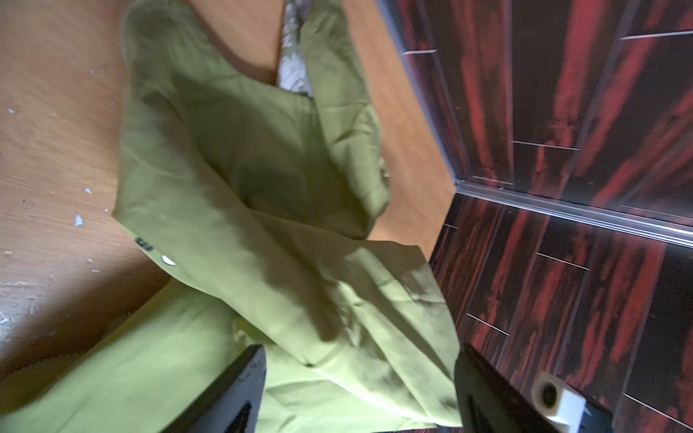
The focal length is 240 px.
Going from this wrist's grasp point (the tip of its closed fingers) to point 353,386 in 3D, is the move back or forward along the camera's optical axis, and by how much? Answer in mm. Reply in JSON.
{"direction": "forward", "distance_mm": 64}

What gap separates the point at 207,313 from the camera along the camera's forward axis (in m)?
0.21

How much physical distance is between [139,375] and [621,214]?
3.005 ft

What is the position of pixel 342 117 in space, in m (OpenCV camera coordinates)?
(-0.015, -0.093, 0.234)

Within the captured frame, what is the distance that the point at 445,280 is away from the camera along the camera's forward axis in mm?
781

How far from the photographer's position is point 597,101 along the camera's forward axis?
1.148 feet

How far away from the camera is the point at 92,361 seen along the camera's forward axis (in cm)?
15.9

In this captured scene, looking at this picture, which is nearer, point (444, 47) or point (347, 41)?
point (347, 41)

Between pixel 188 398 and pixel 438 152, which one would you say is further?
pixel 438 152

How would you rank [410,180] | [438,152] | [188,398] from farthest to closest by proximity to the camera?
[438,152] > [410,180] > [188,398]

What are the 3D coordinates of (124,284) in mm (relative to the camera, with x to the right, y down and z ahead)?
(-193, 49, 200)

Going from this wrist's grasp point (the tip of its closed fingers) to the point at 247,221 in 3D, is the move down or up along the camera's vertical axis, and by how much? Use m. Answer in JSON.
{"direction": "up", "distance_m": 0.051}

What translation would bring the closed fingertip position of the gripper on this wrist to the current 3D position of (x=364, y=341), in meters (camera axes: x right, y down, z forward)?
(0.006, 0.027, 0.074)

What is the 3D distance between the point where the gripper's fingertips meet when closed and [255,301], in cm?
8.0

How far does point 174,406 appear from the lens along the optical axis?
20.4 cm

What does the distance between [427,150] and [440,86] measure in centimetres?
13.4

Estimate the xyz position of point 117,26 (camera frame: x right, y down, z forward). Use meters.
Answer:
(-0.159, -0.120, 0.161)

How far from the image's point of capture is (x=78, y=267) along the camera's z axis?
17.7 cm

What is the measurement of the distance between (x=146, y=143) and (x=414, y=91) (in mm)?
446

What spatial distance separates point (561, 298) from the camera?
0.63 metres

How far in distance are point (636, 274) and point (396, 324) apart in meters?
0.75

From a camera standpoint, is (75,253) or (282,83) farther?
(282,83)

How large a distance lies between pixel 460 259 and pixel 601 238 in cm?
34.5

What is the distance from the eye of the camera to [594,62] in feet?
1.00

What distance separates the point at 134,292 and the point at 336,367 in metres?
0.19

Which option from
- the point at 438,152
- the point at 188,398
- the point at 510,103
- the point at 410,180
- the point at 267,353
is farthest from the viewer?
the point at 438,152

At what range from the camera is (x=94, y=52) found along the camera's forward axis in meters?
0.16
